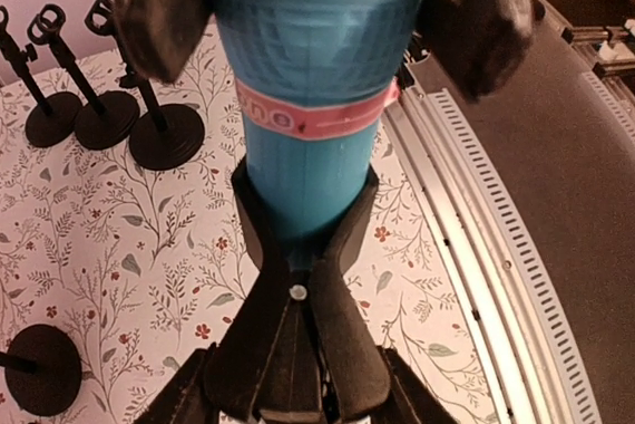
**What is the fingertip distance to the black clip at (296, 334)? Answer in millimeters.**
around 19 millimeters

